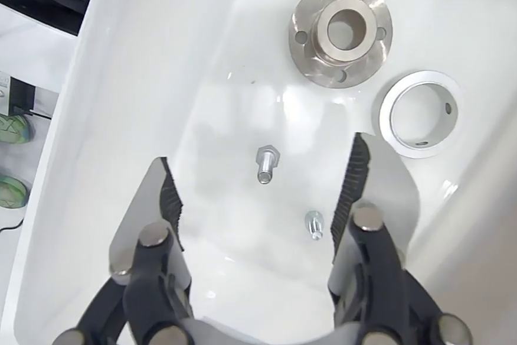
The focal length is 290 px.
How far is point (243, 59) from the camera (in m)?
0.166
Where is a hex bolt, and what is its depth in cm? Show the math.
Position in the image: (267, 156)
Edges: (268, 145), (268, 183)
Apparent span = 183 - 145 = 38 px
True span ~ 2.4 cm
Depth = focal length * true span / apparent span = 290 * 2.4 / 38 = 18.3 cm
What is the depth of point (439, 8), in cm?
15.5
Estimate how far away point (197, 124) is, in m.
0.176
